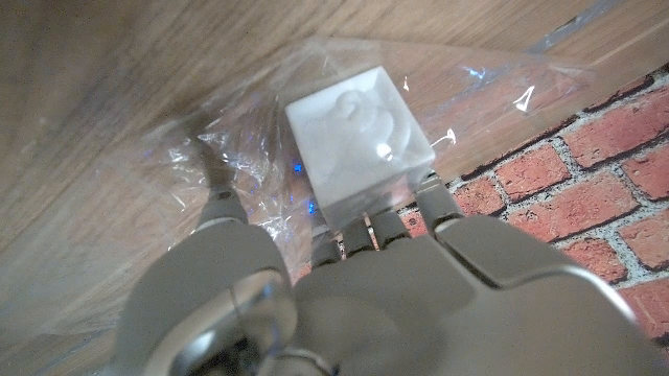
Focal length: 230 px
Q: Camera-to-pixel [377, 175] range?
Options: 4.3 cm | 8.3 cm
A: 8.3 cm
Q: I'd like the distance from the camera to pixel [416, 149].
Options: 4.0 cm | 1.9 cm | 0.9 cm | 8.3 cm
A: 8.3 cm
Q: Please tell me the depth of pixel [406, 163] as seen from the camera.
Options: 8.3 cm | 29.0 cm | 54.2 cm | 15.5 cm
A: 8.3 cm
